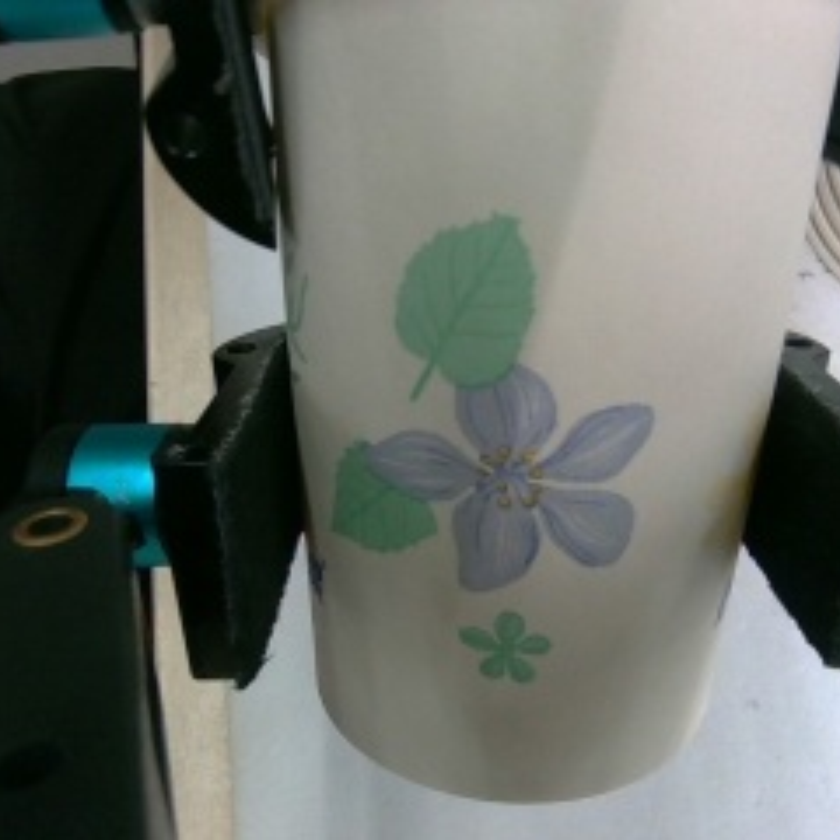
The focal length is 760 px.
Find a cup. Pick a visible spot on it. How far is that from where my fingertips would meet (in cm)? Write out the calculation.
Where the fingertips would meet: pixel (511, 463), depth ~ 11.2 cm
Cup: pixel (533, 351), depth ~ 5.8 cm
Ahead = object depth - fingertip depth = 5.8 - 11.2 = -5.4 cm
Right of the fingertips ~ -0.3 cm
Down from the fingertips ~ -1.2 cm
Total distance = sqrt(ahead**2 + right**2 + down**2) = sqrt((-5.4)**2 + (-0.3)**2 + (-1.2)**2) = 5.5 cm
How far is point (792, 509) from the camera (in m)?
0.076
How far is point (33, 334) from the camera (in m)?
0.290
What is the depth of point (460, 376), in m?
0.060
